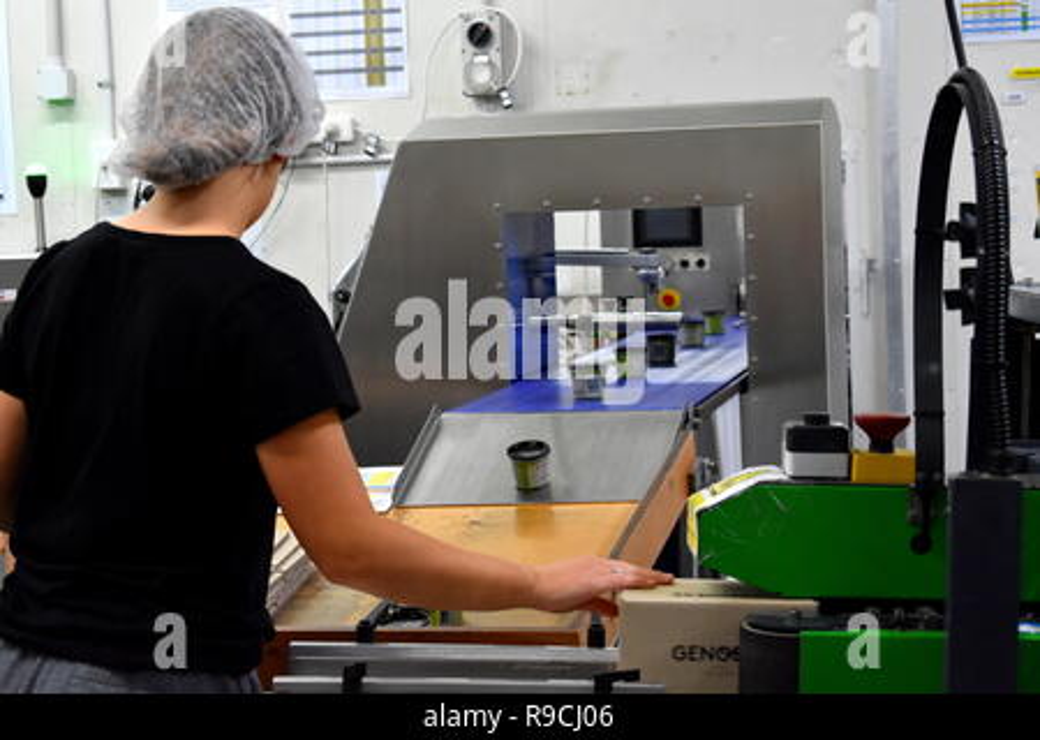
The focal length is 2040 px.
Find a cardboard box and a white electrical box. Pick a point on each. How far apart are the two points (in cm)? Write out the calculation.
Cardboard box: at (692, 632), depth: about 209.2 cm
White electrical box: at (481, 54), depth: about 449.8 cm
Gap across the image: about 100.0 cm
Depth gap = 449.8 - 209.2 = 240.6 cm
Distance = sqrt(gap across the image^2 + depth gap^2) = sqrt(100.0^2 + 240.6^2) = 260.6 cm
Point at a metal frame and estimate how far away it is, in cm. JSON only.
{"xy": [613, 174], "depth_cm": 324.4}
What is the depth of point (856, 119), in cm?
439.6
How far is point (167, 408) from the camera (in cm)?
203.9
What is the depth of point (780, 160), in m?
3.209
